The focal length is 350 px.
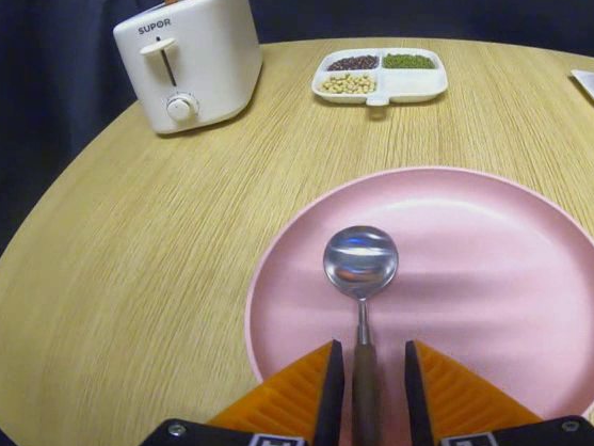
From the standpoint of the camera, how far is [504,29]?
48.7cm

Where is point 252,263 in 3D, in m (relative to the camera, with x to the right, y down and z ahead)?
(-0.032, 0.032, 0.241)

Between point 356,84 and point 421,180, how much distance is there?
205 millimetres

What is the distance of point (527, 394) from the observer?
0.129 m

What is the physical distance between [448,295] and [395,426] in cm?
9.2

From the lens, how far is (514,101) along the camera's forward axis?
12.57 inches

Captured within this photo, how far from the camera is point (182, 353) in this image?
20.1cm

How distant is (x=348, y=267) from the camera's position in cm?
20.2

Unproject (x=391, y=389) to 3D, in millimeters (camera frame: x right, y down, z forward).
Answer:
(43, 98, 154)

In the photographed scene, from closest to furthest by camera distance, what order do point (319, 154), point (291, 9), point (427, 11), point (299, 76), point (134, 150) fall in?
point (319, 154) → point (134, 150) → point (299, 76) → point (427, 11) → point (291, 9)

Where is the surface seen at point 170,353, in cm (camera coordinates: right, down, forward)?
(-8.6, 9.5, 20.2)

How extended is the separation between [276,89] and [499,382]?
43.8 cm

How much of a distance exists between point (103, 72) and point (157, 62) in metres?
0.607

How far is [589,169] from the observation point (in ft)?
0.748

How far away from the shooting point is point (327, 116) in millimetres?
358

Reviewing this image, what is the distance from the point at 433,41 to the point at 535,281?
1.710ft

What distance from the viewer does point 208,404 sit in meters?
0.173

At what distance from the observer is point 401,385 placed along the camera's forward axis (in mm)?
155

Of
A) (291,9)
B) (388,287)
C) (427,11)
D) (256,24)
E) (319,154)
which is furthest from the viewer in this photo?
(256,24)

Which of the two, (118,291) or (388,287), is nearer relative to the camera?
(388,287)

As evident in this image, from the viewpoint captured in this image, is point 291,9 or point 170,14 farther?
point 291,9

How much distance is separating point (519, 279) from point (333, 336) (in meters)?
0.118

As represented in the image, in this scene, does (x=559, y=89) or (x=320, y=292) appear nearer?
(x=320, y=292)
